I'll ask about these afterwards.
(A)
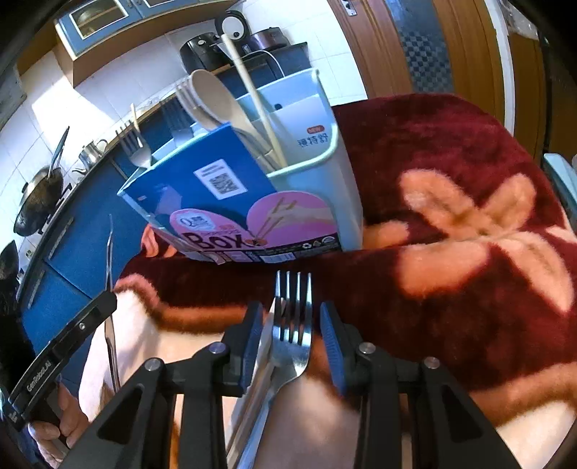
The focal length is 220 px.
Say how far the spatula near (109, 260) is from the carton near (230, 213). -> roughly 12.5 cm
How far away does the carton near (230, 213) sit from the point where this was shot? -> roughly 12.6 cm
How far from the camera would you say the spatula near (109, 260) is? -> roughly 14.3 cm
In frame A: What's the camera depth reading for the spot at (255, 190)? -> roughly 11.0 cm
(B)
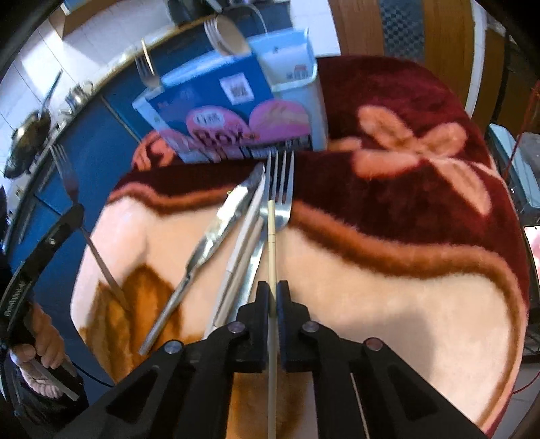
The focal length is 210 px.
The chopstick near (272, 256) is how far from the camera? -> roughly 13.6 cm
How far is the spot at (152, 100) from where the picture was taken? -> roughly 14.3 cm
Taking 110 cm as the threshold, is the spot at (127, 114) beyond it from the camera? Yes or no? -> no
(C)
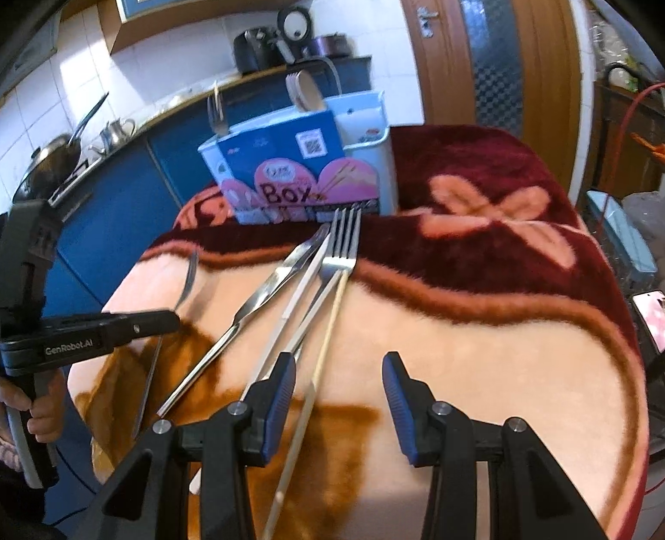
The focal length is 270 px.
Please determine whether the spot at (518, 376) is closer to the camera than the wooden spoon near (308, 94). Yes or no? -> yes
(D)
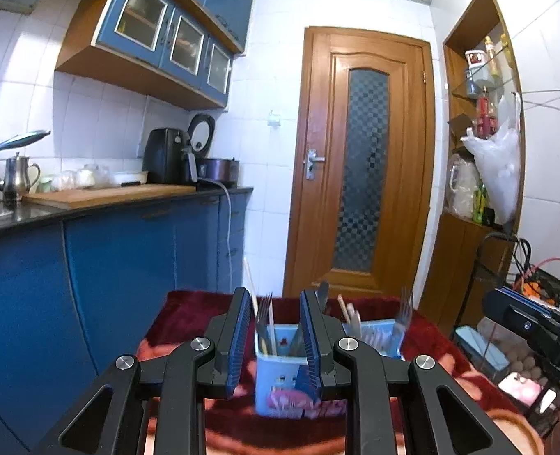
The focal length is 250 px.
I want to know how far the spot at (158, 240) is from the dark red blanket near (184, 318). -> roughly 45.2 cm
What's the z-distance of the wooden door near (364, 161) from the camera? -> roughly 142.6 cm
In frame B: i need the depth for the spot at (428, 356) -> roughly 8.3 cm
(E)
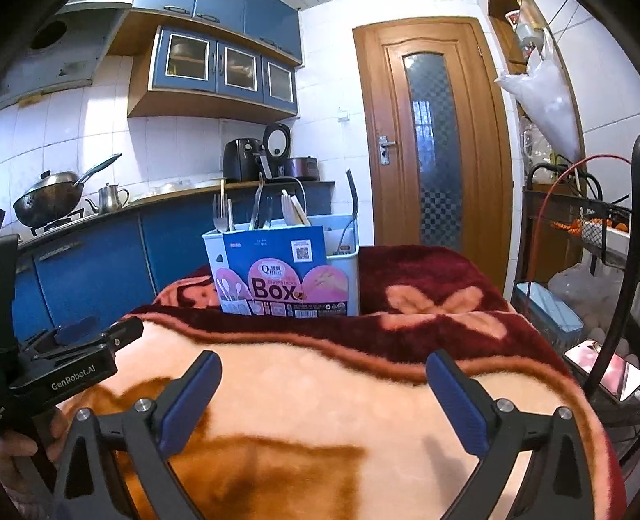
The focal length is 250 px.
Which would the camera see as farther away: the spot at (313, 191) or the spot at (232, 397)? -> the spot at (313, 191)
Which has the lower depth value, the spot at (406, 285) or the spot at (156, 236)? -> the spot at (406, 285)
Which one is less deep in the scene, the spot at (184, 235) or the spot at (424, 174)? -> the spot at (184, 235)
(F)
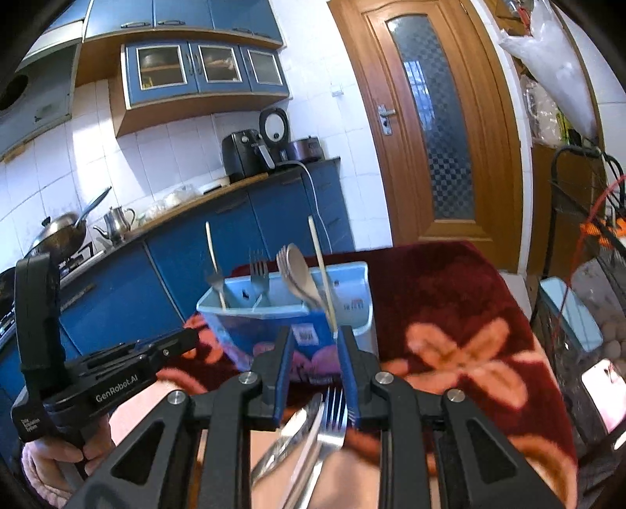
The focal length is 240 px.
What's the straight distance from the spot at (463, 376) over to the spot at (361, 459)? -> roughly 13.1 cm
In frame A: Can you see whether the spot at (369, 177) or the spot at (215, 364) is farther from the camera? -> the spot at (369, 177)
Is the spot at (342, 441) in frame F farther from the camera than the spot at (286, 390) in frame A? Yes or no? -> yes
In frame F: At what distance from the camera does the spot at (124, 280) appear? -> roughly 55.6 cm
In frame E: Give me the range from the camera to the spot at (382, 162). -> roughly 141.5 cm
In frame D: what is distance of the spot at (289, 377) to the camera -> roughly 23.5 cm
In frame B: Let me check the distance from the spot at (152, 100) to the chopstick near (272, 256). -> roughly 18.3 cm
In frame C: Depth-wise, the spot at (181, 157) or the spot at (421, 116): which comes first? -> the spot at (181, 157)
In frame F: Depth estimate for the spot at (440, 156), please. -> roughly 108.6 cm
